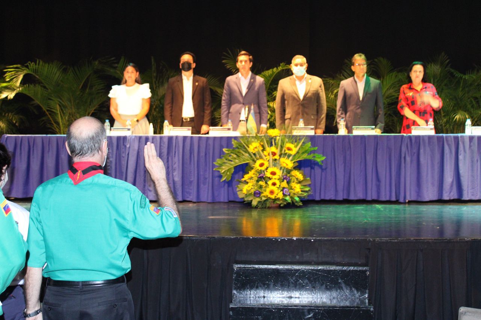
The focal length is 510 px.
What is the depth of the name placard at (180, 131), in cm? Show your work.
Endpoints: (168, 131), (191, 131)
Actual size ≈ 21.2 cm
Size in the image = 191 - 168 = 23 px
Depth = focal length × actual size / size in the image = 510 × 21.2 / 23 = 470.1 cm
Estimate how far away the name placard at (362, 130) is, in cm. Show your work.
Endpoints: (352, 130), (375, 130)
Actual size ≈ 20.9 cm
Size in the image = 375 - 352 = 23 px
Depth = focal length × actual size / size in the image = 510 × 20.9 / 23 = 463.4 cm
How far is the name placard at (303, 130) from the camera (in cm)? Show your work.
Endpoints: (291, 130), (314, 130)
Actual size ≈ 20.9 cm
Size in the image = 314 - 291 = 23 px
Depth = focal length × actual size / size in the image = 510 × 20.9 / 23 = 463.4 cm
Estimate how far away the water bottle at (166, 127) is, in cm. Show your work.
Endpoints: (166, 120), (166, 135)
Actual size ≈ 14.9 cm
Size in the image = 135 - 120 = 15 px
Depth = focal length × actual size / size in the image = 510 × 14.9 / 15 = 506.6 cm
